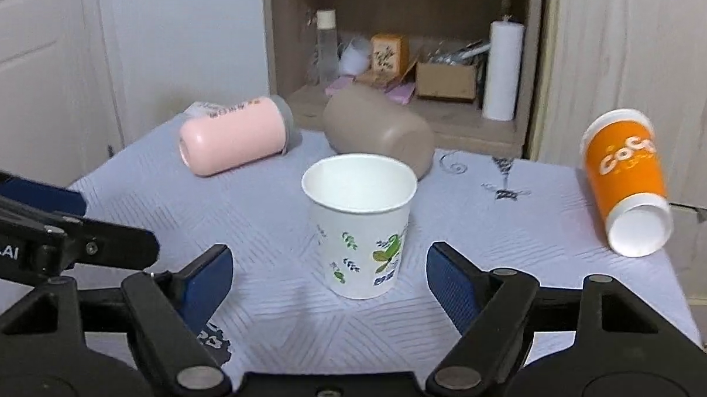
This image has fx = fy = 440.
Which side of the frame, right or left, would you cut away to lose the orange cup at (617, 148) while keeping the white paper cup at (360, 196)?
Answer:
Right.
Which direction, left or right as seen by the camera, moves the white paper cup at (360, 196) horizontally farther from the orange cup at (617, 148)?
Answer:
Left.
